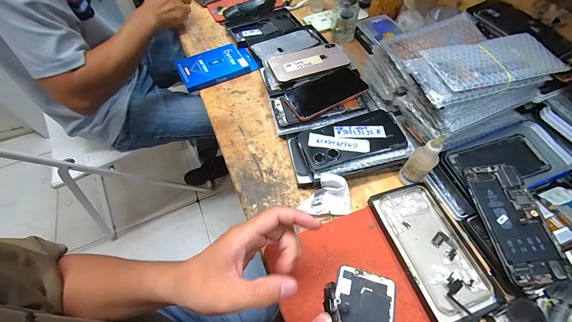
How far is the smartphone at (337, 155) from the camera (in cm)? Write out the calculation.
Edge pixels: (302, 152), (399, 127)
True span parallel to the image plane ≈ 16.3 cm
Span in pixels = sqrt((399 - 302)^2 + (152 - 127)^2) = 100 px
Focal length ≈ 250 px
Distance = focal length * true span / span in pixels = 250 * 16.3 / 100 = 40.8 cm
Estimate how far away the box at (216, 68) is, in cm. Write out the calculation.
Edge pixels: (180, 78), (250, 54)
True span parallel to the image plane ≈ 16.5 cm
Span in pixels = sqrt((250 - 180)^2 + (78 - 54)^2) = 74 px
Distance = focal length * true span / span in pixels = 250 * 16.5 / 74 = 55.7 cm
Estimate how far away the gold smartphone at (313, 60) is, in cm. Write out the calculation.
Edge pixels: (272, 71), (344, 52)
True span parallel to the image plane ≈ 15.3 cm
Span in pixels = sqrt((344 - 272)^2 + (71 - 52)^2) = 74 px
Distance = focal length * true span / span in pixels = 250 * 15.3 / 74 = 51.7 cm
